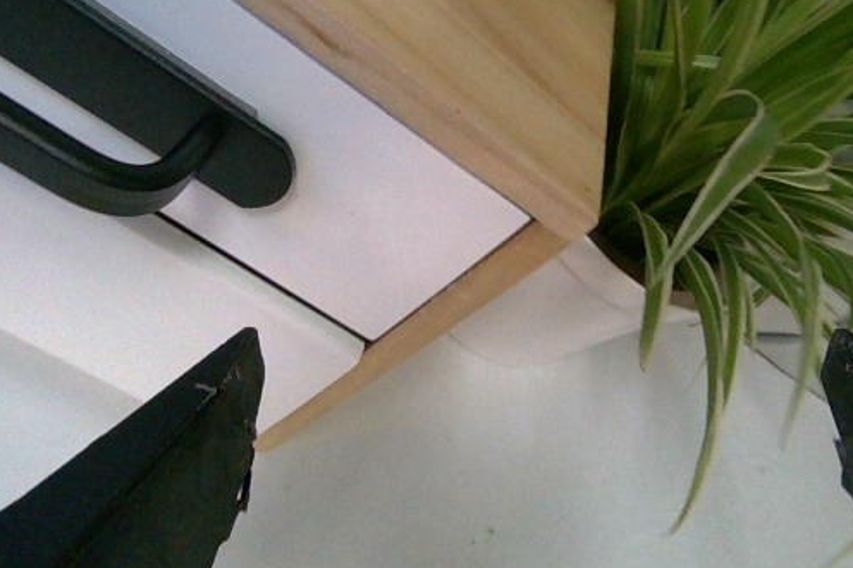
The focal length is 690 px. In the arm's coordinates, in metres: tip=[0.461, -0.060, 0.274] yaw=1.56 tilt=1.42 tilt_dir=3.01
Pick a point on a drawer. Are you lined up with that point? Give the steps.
Drawer: pixel (380, 221)
Where the gripper would land if lowered vertically: (448, 406)
Offset right in the image ≈ -0.001 m
Offset up in the image ≈ 0.072 m
Image right, in the arm's axes = (cos(yaw), sin(yaw)) = (cos(1.56), sin(1.56)) = (0.011, 1.000)
Image up, in the arm's axes = (-sin(yaw), cos(yaw)) = (-1.000, 0.011)
Move = offset right · image right + offset up · image up = -0.001 · (0.011, 1.000) + 0.072 · (-1.000, 0.011) = (-0.072, 0.000) m
New position = tip + move = (0.461, -0.060) + (-0.072, 0.000) = (0.389, -0.060) m
Distance to move = √((-0.072)² + 0.000²) = 0.072 m
Lined up (within 0.02 m)? 0.072 ≥ 0.02, so no
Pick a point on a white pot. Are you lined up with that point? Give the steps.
White pot: pixel (575, 305)
Where the gripper would land if lowered vertically: (448, 406)
Offset right in the image ≈ 0.147 m
Offset up in the image ≈ 0.164 m
Image right, in the arm's axes = (cos(yaw), sin(yaw)) = (cos(1.56), sin(1.56)) = (0.011, 1.000)
Image up, in the arm's axes = (-sin(yaw), cos(yaw)) = (-1.000, 0.011)
Move = offset right · image right + offset up · image up = 0.147 · (0.011, 1.000) + 0.164 · (-1.000, 0.011) = (-0.162, 0.149) m
New position = tip + move = (0.461, -0.060) + (-0.162, 0.149) = (0.299, 0.089) m
Distance to move = √((-0.162)² + 0.149²) = 0.220 m
Lined up (within 0.02 m)? 0.220 ≥ 0.02, so no
